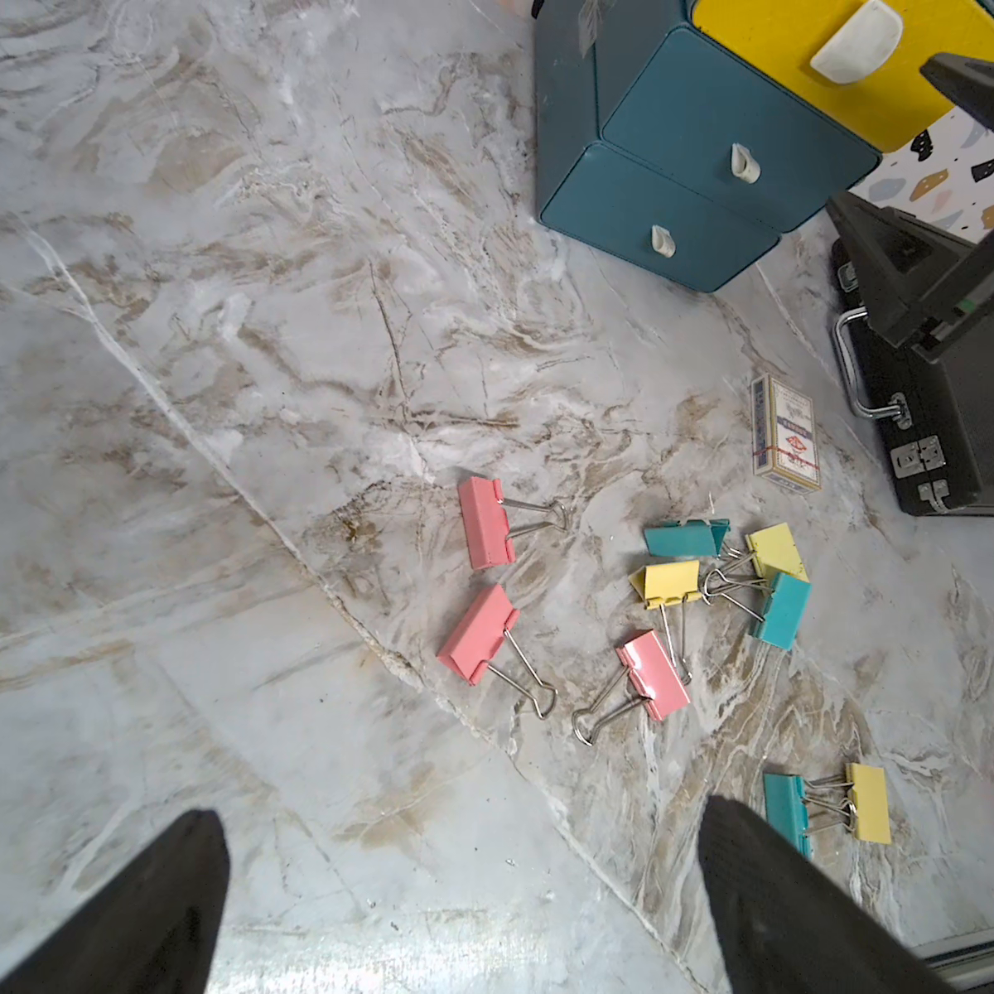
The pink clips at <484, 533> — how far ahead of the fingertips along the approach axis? Around 230 millimeters to go.
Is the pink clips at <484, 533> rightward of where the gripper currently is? yes
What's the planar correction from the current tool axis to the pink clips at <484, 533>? Move 13 millimeters right and 70 millimeters down.
